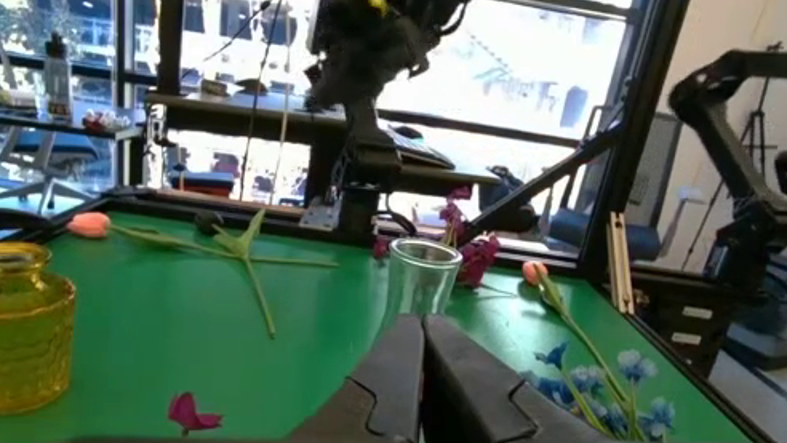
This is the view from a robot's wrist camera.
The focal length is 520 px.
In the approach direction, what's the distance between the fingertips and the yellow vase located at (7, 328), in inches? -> Something like 7 inches.
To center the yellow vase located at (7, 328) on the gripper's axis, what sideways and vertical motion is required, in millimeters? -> It's 230 millimeters left and 95 millimeters down in the gripper's frame.
